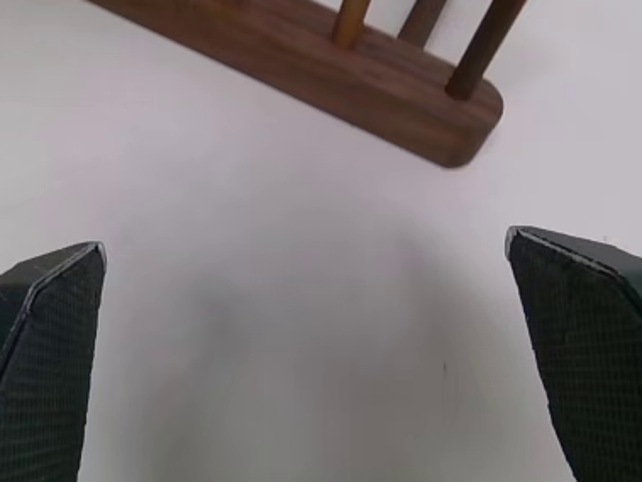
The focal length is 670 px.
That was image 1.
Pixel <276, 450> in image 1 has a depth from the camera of 5.5in.
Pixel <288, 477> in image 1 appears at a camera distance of 5.4in.
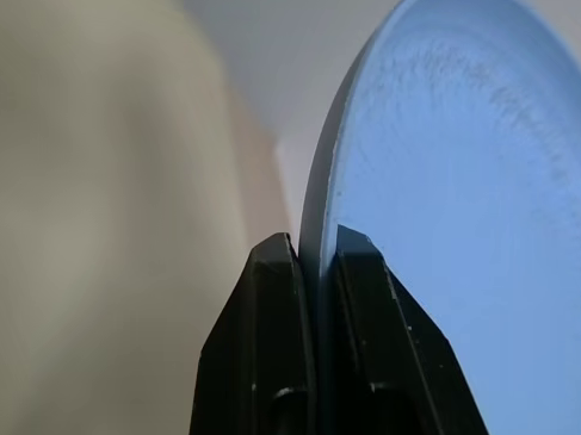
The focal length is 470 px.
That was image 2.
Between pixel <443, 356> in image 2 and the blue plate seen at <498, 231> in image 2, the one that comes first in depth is pixel <443, 356> in image 2.
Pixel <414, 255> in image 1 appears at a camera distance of 7.0in.
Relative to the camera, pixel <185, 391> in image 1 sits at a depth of 5.5in.
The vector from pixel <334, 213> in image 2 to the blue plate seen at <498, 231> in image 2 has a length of 4.4in.
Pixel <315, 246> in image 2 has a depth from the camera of 3.1in.
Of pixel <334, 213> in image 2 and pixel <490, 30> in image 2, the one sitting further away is pixel <490, 30> in image 2.
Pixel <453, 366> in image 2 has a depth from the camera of 2.6in.
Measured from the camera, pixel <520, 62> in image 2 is 7.0in away.
